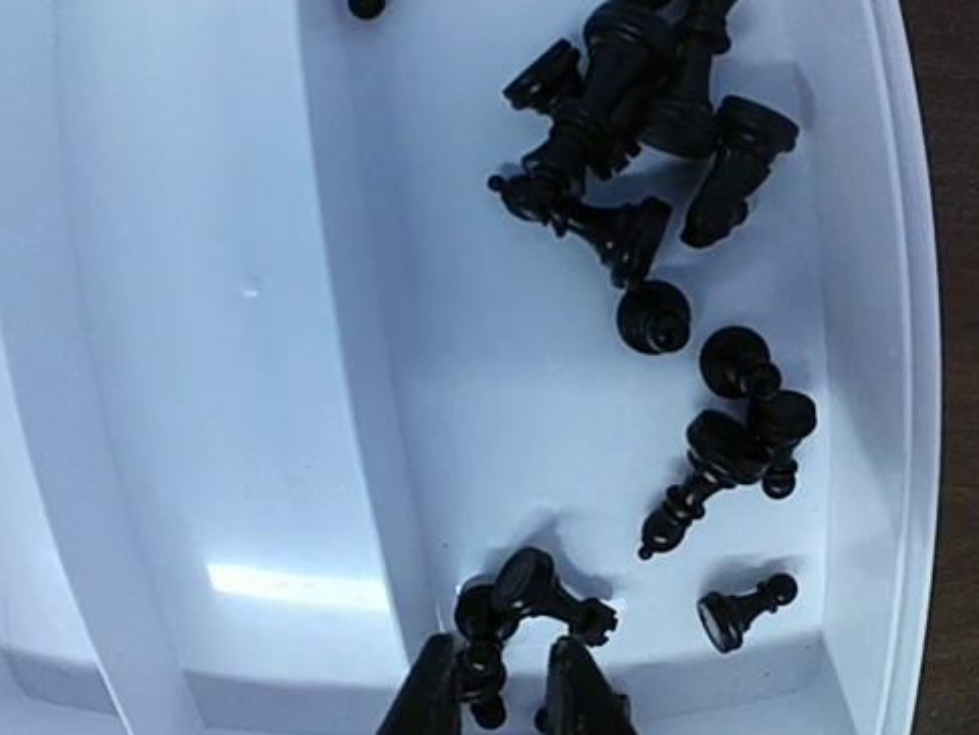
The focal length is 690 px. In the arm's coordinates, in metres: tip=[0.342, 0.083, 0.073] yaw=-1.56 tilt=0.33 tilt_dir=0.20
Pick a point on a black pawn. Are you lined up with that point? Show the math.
Black pawn: pixel (727, 618)
Going straight down, the gripper lands at: (519, 518)
Gap right in the image ~ 0.049 m
Gap up in the image ~ -0.025 m
Image right, in the arm's axes = (cos(yaw), sin(yaw)) = (cos(-1.56), sin(-1.56)) = (0.011, -1.000)
Image up, in the arm's axes = (-sin(yaw), cos(yaw)) = (1.000, 0.011)
Move = gap right * image right + gap up * image up = 0.049 * (0.011, -1.000) + (-0.025) * (1.000, 0.011) = (-0.024, -0.049) m
Goal = tip + move = (0.342, 0.083) + (-0.024, -0.049) = (0.318, 0.034) m
Distance to move = sqrt((-0.024)**2 + (-0.049)**2) = 0.055 m
Lined up (within 0.02 m)? 0.055 >= 0.02, so no
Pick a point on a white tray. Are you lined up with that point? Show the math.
White tray: pixel (214, 372)
Going straight down, the gripper lands at: (519, 518)
Gap right in the image ~ -0.071 m
Gap up in the image ~ 0.035 m
Image right, in the arm's axes = (cos(yaw), sin(yaw)) = (cos(-1.56), sin(-1.56)) = (0.011, -1.000)
Image up, in the arm's axes = (-sin(yaw), cos(yaw)) = (1.000, 0.011)
Move = gap right * image right + gap up * image up = -0.071 * (0.011, -1.000) + 0.035 * (1.000, 0.011) = (0.034, 0.071) m
Goal = tip + move = (0.342, 0.083) + (0.034, 0.071) = (0.376, 0.154) m
Distance to move = sqrt(0.034**2 + 0.071**2) = 0.079 m
Lined up (within 0.02 m)? 0.079 >= 0.02, so no
